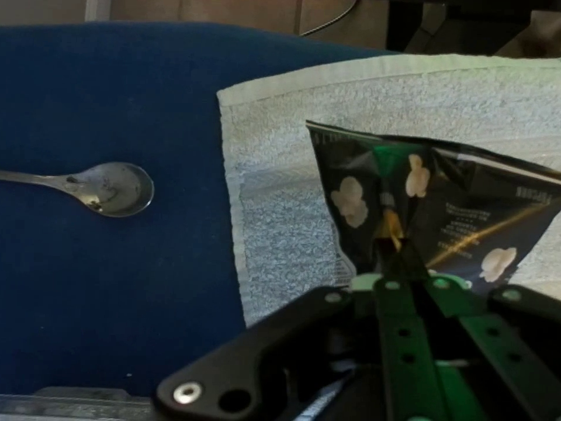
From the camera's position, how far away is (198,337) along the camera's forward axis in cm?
26.9

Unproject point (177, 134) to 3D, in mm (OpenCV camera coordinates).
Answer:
(-63, -47, 270)

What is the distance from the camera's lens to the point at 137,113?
271 millimetres

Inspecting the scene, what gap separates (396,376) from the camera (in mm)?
80

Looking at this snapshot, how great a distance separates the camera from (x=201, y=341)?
26.9 centimetres

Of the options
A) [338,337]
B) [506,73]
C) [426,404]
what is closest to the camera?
[426,404]

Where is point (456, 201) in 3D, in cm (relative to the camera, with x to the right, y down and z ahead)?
(6.5, -0.3, 15.4)

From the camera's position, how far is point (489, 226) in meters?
0.16

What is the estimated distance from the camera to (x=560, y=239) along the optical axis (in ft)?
0.84

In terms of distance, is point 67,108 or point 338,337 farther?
point 67,108

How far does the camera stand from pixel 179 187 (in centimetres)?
27.0

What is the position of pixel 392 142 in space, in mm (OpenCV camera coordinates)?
(42, -25, 157)

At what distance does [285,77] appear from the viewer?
0.26 metres

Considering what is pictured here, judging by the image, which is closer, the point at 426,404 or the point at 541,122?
the point at 426,404

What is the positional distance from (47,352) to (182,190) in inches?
5.07

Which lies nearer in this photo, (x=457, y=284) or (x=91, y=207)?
(x=457, y=284)

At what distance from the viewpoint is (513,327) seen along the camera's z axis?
105 millimetres

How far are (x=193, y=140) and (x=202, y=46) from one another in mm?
57

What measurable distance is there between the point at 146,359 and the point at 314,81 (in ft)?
0.66

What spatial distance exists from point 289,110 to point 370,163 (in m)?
0.11

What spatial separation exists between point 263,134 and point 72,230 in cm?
13.1

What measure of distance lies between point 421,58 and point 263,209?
134 millimetres

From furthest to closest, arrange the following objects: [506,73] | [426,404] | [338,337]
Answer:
1. [506,73]
2. [338,337]
3. [426,404]
